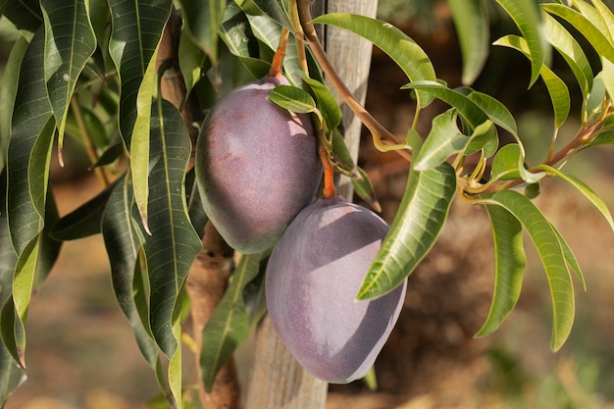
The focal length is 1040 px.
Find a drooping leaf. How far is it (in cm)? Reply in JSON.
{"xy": [169, 222], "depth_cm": 64.8}
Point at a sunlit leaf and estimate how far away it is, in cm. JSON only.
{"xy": [547, 259], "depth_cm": 61.3}
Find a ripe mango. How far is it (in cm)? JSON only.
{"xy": [330, 290], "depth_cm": 62.4}
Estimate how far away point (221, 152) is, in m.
0.65
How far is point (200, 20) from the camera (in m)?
0.55
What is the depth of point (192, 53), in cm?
67.2
